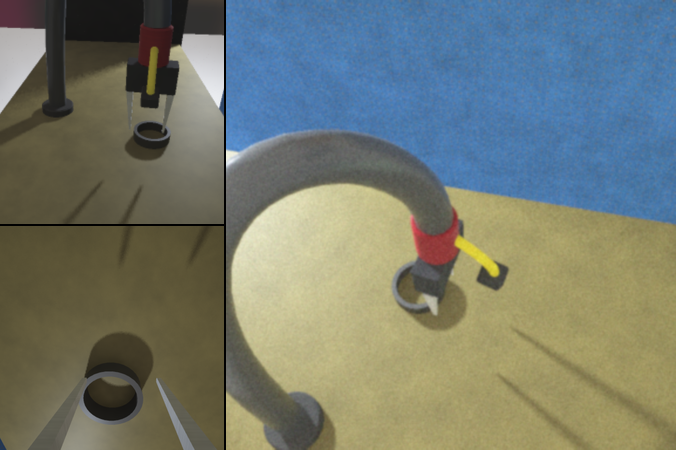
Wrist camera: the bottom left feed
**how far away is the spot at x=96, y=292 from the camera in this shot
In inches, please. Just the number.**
6.4

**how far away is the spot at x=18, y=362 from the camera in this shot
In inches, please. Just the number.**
8.0

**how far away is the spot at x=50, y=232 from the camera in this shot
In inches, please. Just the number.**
5.8

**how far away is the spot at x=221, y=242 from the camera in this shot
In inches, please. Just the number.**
5.4

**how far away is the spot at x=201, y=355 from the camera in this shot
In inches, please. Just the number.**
7.0

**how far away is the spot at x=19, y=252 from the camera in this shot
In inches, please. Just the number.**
6.2

